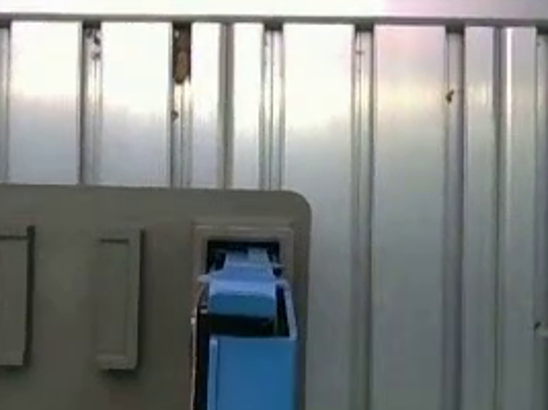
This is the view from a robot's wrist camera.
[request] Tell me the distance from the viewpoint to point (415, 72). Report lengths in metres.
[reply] 0.359 metres
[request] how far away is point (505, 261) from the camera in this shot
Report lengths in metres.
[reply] 0.362 metres
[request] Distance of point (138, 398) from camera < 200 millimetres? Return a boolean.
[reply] False
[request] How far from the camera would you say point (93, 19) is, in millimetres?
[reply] 354 millimetres
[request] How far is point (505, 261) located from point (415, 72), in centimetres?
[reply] 9.2 centimetres
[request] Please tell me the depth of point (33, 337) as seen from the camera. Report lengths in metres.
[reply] 0.346 metres
